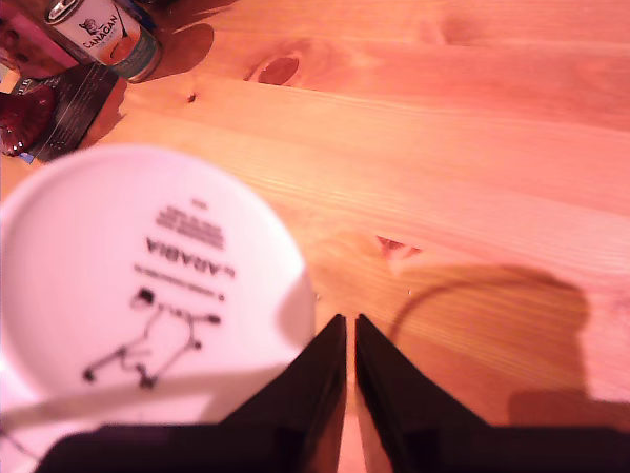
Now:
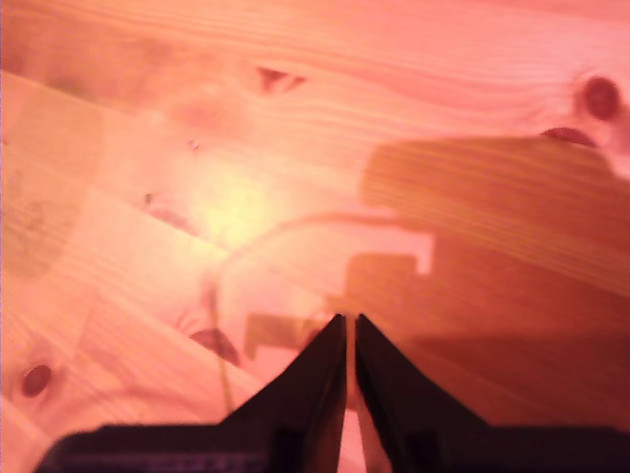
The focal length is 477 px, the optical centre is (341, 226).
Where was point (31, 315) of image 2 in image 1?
hidden
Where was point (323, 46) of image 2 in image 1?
[436, 225]
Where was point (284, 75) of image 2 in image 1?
[401, 245]
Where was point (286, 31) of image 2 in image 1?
[403, 210]
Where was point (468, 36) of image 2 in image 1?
[566, 230]
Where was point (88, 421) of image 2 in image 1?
out of view
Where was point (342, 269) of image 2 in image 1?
hidden
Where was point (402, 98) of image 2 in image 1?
[510, 274]
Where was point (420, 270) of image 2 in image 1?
hidden
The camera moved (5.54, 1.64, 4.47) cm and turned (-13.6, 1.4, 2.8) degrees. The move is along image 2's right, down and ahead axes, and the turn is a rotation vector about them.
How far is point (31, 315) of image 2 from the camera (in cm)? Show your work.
In image 1: hidden, so can't triangulate
Depth by eye ≈ 29.5 cm
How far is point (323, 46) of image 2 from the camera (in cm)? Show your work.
In image 1: (436, 225)
Lens distortion: small
With the camera's turn undone = (436, 225) rotated by (13.6, -1.4, -2.8) degrees = (424, 105)
Parallax in x = 424 - 323 = 101 px
Pixels from centre = 424 - 341 = 83 px
Depth = (focal length · move right - pixels from centre · move ahead) / parallax = (477 · 5.54 - 83 · 4.47) / 101 = (2642.58 - 371.01) / 101 = 2271.57 / 101 = 22.5 cm
